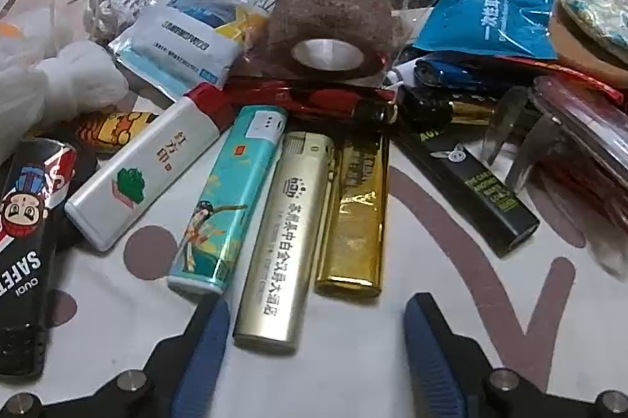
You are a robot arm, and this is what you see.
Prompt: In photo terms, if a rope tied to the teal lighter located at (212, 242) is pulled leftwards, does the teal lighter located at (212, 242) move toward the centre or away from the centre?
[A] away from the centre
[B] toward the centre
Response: A

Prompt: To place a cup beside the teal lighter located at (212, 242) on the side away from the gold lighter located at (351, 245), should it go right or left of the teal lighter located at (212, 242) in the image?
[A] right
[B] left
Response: B

